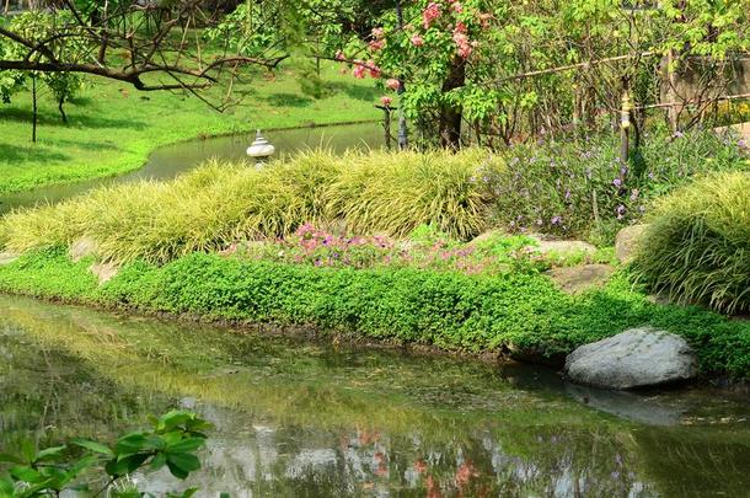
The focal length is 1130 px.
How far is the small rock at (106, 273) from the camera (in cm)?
1374.2
